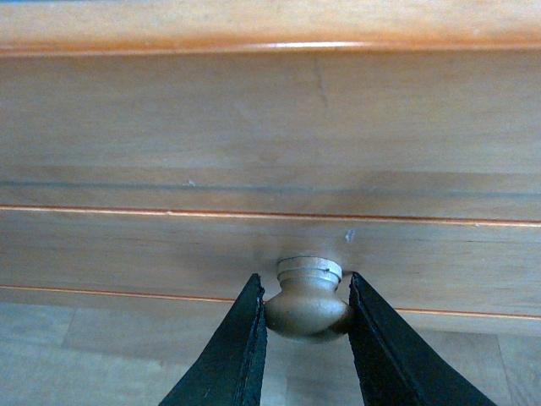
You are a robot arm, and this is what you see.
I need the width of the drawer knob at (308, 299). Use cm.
1.9 cm

